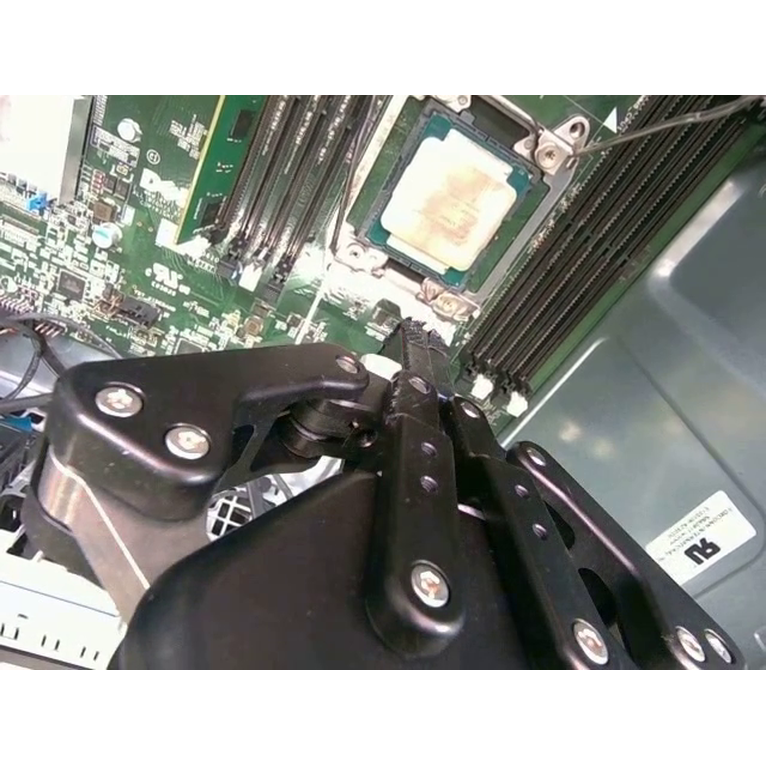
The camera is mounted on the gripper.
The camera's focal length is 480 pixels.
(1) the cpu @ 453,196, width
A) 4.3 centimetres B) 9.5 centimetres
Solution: A) 4.3 centimetres
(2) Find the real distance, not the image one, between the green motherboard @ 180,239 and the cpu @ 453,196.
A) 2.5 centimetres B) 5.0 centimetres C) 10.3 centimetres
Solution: C) 10.3 centimetres
